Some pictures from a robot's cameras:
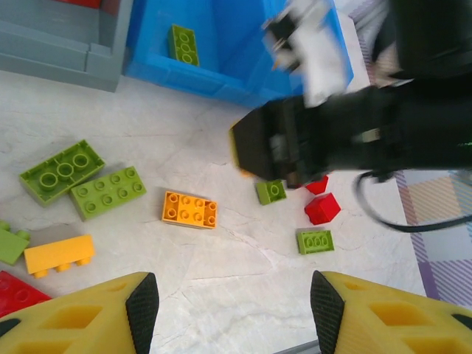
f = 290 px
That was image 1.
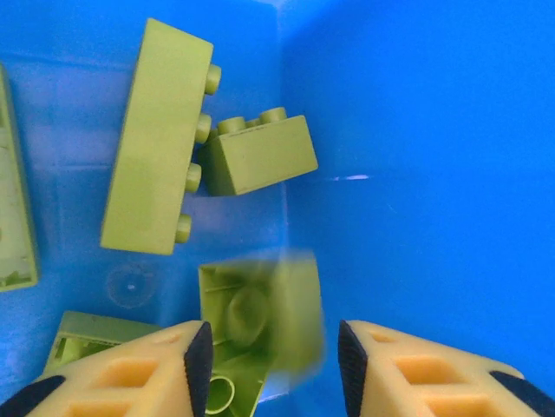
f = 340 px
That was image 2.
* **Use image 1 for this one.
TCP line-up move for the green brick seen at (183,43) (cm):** left 6.4; up 6.5
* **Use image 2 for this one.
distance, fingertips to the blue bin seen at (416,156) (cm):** 6.1
